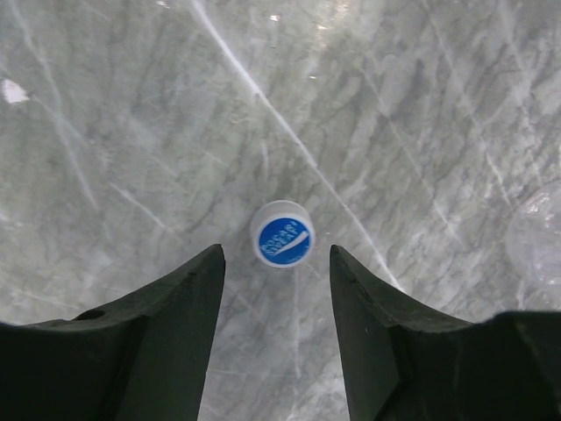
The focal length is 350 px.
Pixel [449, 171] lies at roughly 174 millimetres from the camera.
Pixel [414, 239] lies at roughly 187 millimetres from the camera.
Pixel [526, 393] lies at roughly 30 millimetres from the camera.
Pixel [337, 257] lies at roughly 122 millimetres from the camera.
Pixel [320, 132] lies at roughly 158 millimetres from the camera.
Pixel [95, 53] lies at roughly 134 millimetres from the camera.
